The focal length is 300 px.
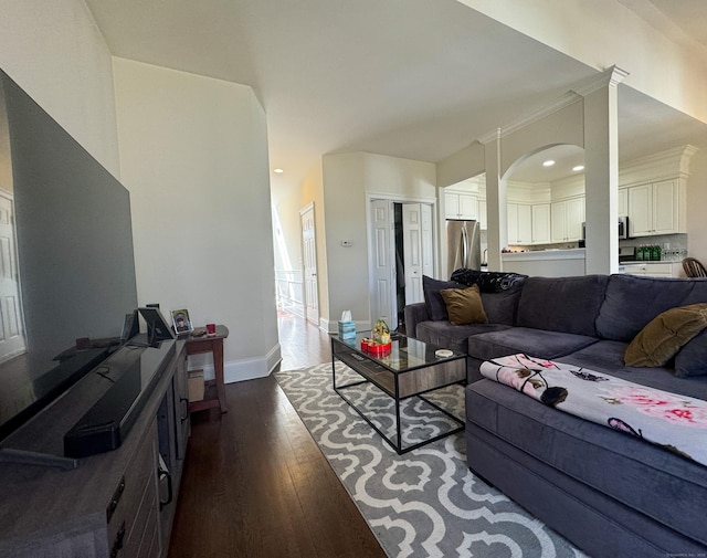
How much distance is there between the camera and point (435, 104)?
3.18 metres

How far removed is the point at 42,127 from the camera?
0.98 meters

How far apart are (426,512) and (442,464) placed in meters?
0.32

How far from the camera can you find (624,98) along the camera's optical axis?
10.2ft

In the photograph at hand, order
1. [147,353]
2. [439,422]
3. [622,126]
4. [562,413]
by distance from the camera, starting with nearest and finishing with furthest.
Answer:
1. [562,413]
2. [147,353]
3. [439,422]
4. [622,126]

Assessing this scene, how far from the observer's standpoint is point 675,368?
1.44m

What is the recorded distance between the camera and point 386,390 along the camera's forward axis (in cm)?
172

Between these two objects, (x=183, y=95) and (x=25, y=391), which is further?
(x=183, y=95)

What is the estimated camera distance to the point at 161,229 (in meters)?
2.49

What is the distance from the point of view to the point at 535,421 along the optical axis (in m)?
1.13

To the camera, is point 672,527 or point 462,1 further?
point 462,1

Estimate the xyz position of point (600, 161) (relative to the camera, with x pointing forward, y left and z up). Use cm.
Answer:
(288, -236, 112)

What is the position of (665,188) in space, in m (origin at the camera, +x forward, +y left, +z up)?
(4.50, -4.65, 1.35)

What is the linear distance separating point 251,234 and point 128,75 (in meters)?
1.50

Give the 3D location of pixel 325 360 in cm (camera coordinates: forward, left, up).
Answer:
(329, 31, -89)

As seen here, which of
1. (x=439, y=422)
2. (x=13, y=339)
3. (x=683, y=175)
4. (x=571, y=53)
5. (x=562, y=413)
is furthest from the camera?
(x=683, y=175)

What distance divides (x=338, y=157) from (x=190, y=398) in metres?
3.66

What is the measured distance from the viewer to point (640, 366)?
5.08ft

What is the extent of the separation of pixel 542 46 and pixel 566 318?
2.12m

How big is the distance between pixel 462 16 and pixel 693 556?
279cm

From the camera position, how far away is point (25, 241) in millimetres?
845

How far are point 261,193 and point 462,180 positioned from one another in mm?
3149

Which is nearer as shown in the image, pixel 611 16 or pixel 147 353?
pixel 147 353
